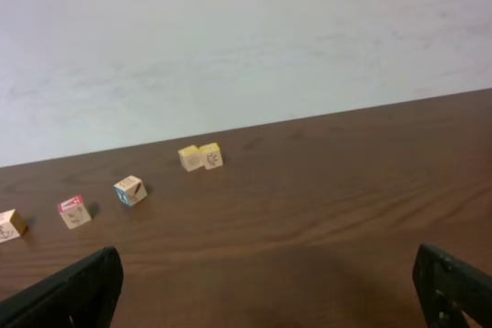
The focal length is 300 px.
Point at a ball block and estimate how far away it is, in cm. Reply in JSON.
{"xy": [5, 226], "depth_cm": 38.5}
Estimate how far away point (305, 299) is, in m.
0.27
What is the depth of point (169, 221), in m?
0.39
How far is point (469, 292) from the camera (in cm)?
6.9
